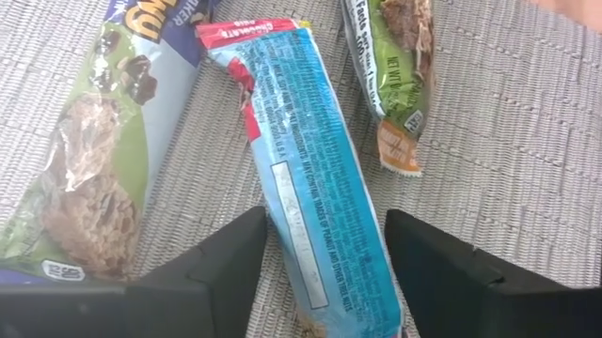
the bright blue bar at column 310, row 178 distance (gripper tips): 26 mm
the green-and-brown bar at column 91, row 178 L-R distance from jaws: Left 71 mm
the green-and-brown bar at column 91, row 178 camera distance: 87 mm
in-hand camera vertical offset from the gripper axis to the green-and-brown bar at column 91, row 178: Up 24 mm
